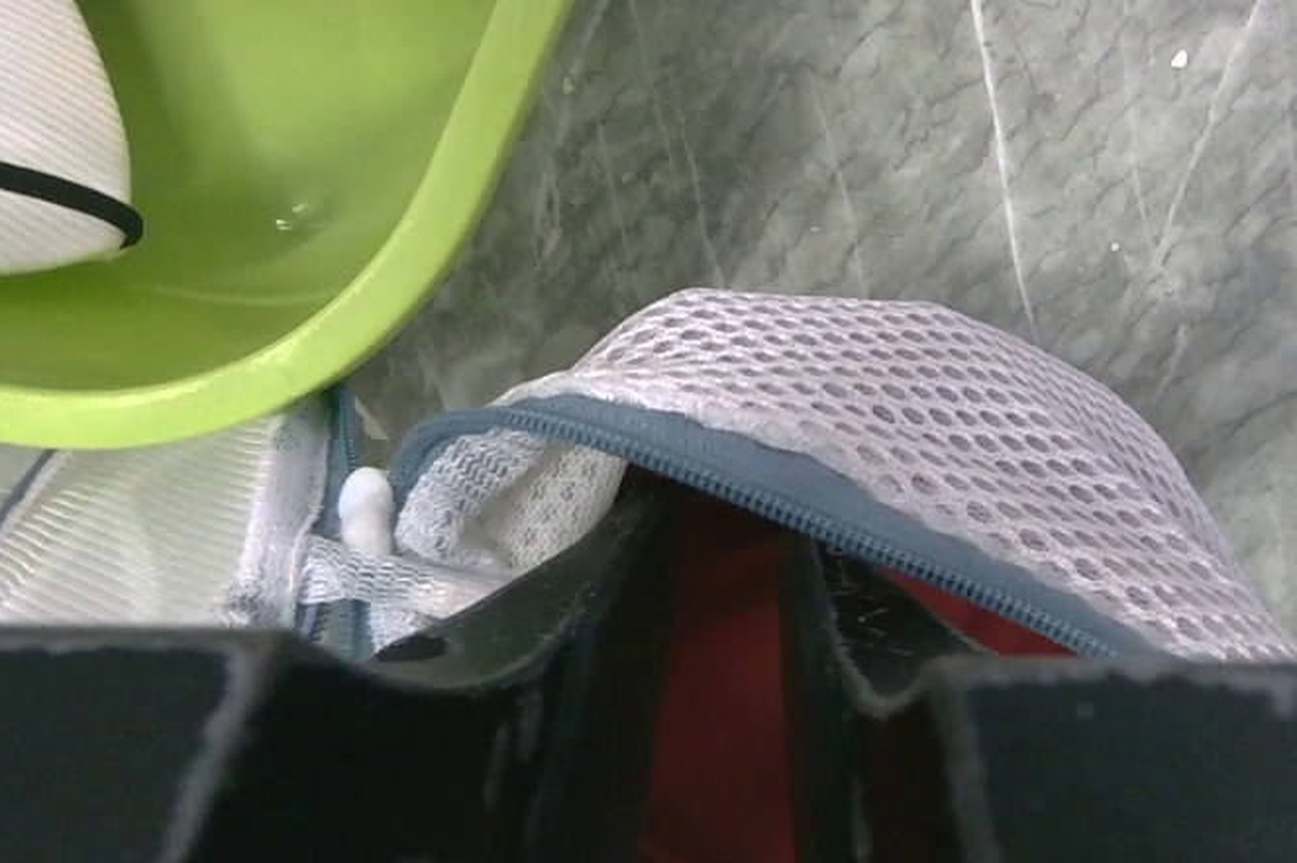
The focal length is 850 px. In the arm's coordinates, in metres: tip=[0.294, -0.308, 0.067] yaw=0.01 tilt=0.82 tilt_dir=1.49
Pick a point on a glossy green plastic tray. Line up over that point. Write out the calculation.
Glossy green plastic tray: pixel (326, 48)
Going straight down, the gripper lands at: (714, 452)
Offset right in the picture ~ -0.086 m
Offset up in the picture ~ 0.091 m
Picture right, in the arm's axes = (cos(yaw), sin(yaw)) = (cos(0.01), sin(0.01)) = (1.000, 0.010)
Picture up, in the arm's axes = (-sin(yaw), cos(yaw)) = (-0.010, 1.000)
Move = offset right * picture right + offset up * picture up = -0.086 * (1.000, 0.010) + 0.091 * (-0.010, 1.000) = (-0.087, 0.090) m
Goal = tip + move = (0.294, -0.308) + (-0.087, 0.090) = (0.207, -0.218) m
Length of the move = sqrt((-0.087)**2 + 0.090**2) = 0.125 m
Already lined up (within 0.02 m)? 0.125 >= 0.02, so no
